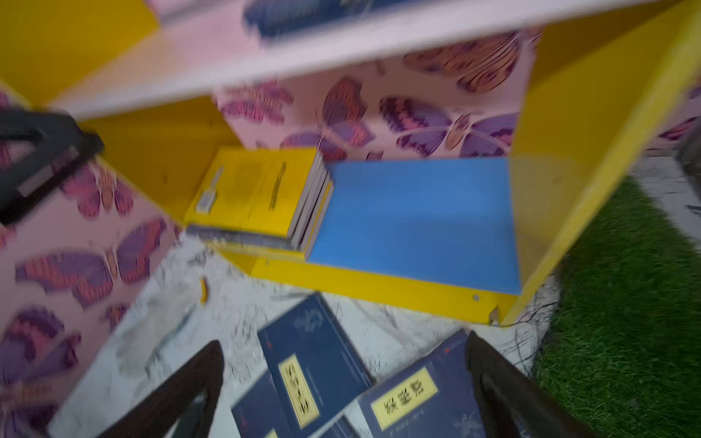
In this image, point <497, 100> is behind point <299, 419> by roughly 5.0 inches.
From point <426, 320> to point <405, 22> it is 16.1 inches.
The camera is separated from point <213, 197> by 16.2 inches.
